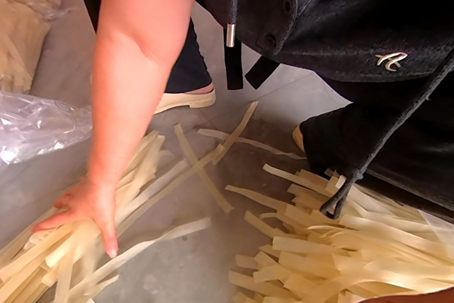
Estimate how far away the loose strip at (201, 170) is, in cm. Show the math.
Endpoints: (175, 125), (233, 208)
True size ≈ 22.8 cm
Apparent size = √((233 - 175)² + (208 - 125)²) = 101 px
Focal length ≈ 230 px
Depth = focal length · true size / apparent size = 230 · 22.8 / 101 = 51.9 cm
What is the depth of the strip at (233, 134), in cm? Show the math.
Endpoints: (258, 101), (213, 164)
True size ≈ 19.1 cm
Apparent size = √((258 - 213)² + (164 - 101)²) = 77 px
Depth = focal length · true size / apparent size = 230 · 19.1 / 77 = 57.1 cm
